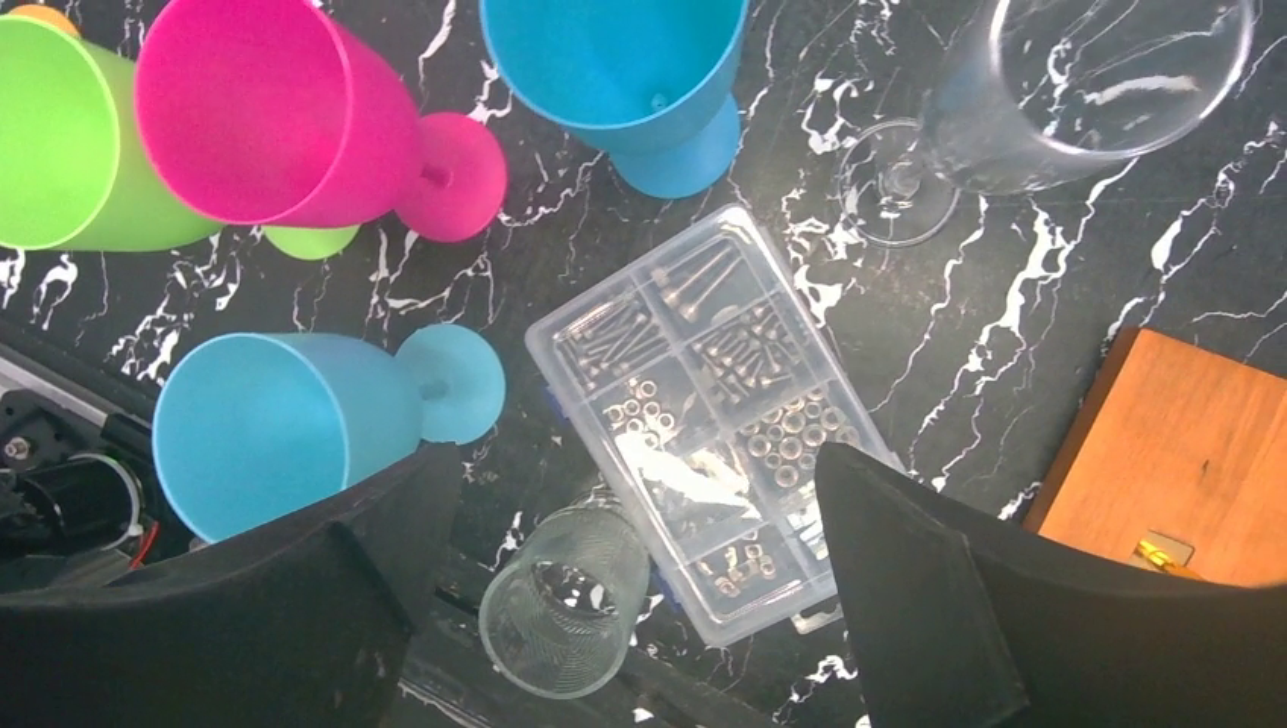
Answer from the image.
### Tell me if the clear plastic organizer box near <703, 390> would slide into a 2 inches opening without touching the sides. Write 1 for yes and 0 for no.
0

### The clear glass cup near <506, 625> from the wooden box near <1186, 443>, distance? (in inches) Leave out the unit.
13.7

